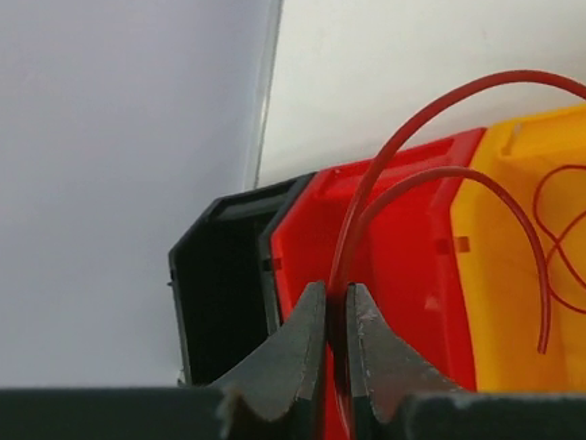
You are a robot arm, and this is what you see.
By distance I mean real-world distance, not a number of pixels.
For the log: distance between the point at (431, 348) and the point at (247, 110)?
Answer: roughly 28.3 cm
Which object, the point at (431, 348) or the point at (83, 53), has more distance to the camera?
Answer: the point at (83, 53)
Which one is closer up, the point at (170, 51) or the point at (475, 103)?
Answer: the point at (475, 103)
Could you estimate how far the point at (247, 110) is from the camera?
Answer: roughly 49.3 cm
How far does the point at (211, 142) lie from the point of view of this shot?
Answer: roughly 48.1 cm
